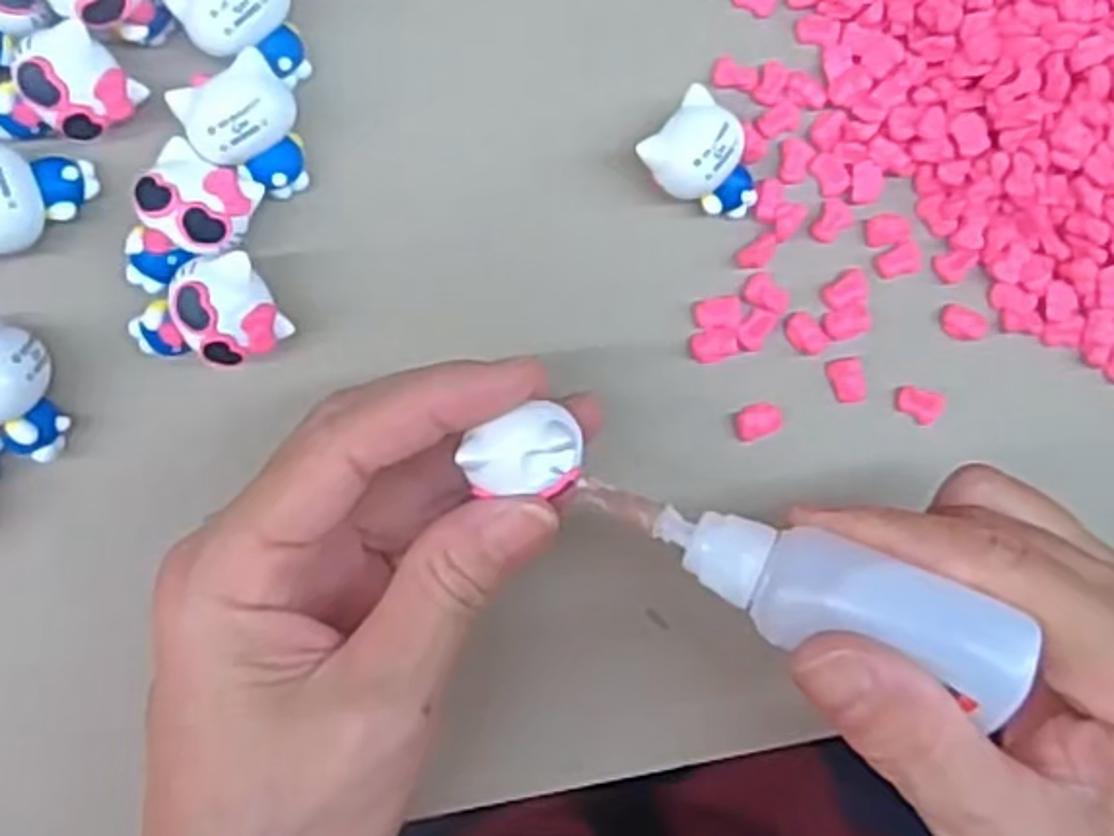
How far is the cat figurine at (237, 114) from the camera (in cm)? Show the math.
Endpoints: (219, 72), (287, 198)
Actual size ≈ 3.5 cm
Size in pixels = √((287 - 219)² + (198 - 72)²) = 143 px
Focal length ≈ 1110 px
Depth = focal length · actual size / size in pixels = 1110 · 3.5 / 143 = 27.2 cm
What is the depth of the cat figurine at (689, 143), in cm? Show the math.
Endpoints: (663, 124), (752, 208)
Actual size ≈ 3.2 cm
Size in pixels = √((752 - 663)² + (208 - 124)²) = 122 px
Depth = focal length · actual size / size in pixels = 1110 · 3.2 / 122 = 29.1 cm
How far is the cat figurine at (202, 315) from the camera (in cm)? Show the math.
Endpoints: (141, 352), (260, 275)
Actual size ≈ 3.4 cm
Size in pixels = √((260 - 141)² + (352 - 275)²) = 142 px
Depth = focal length · actual size / size in pixels = 1110 · 3.4 / 142 = 26.6 cm
